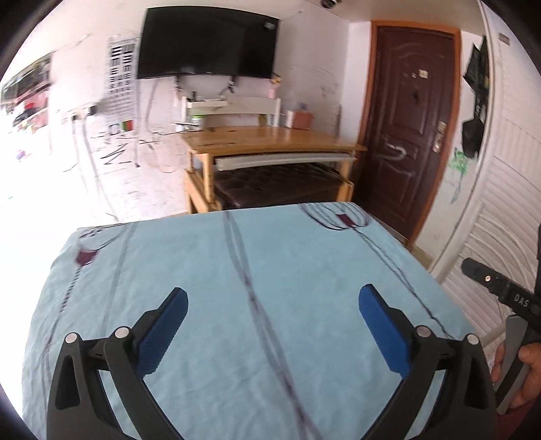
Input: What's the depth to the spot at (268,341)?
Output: 0.174 m.
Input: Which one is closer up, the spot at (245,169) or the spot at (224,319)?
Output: The spot at (224,319).
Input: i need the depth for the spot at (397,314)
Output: 0.076 m.
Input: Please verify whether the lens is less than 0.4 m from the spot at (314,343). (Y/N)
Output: Y.
